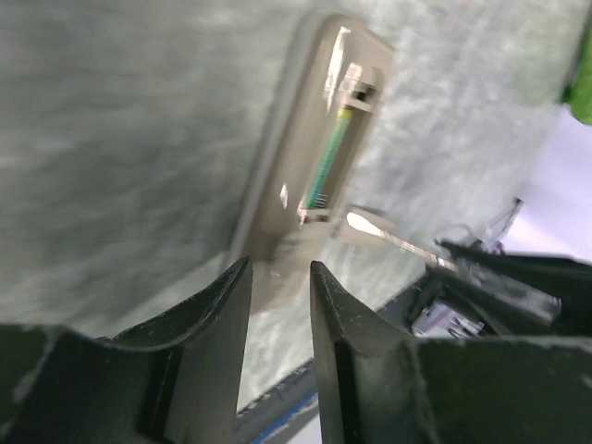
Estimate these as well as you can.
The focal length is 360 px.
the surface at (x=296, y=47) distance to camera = 13.4 centimetres
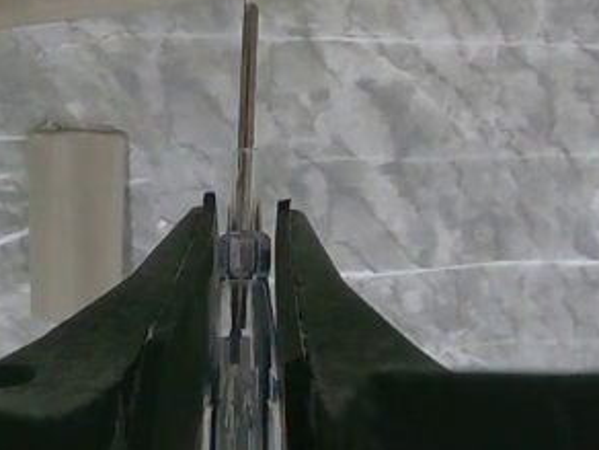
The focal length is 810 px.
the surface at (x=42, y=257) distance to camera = 21.2 centimetres
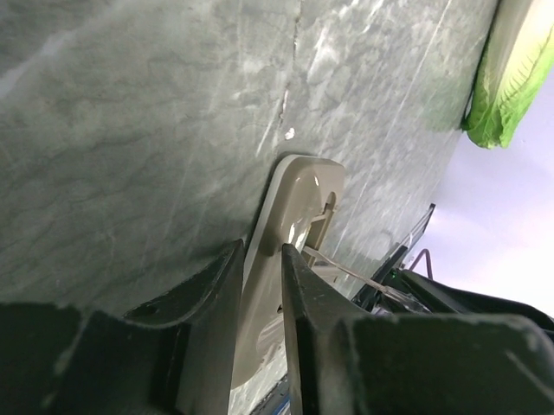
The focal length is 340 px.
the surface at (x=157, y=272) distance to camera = 12.1 centimetres
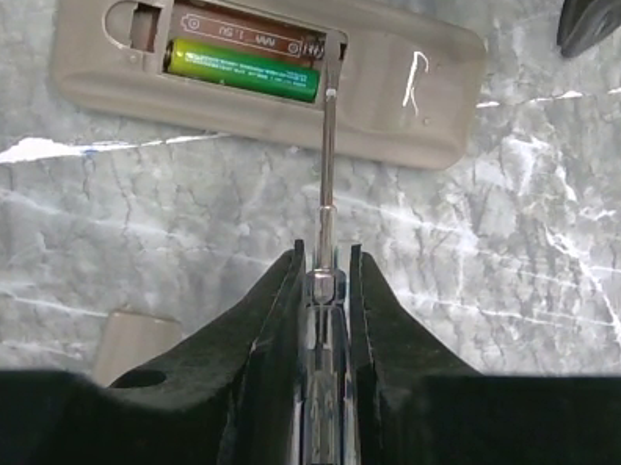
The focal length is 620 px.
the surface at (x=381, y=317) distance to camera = 10.3 centimetres
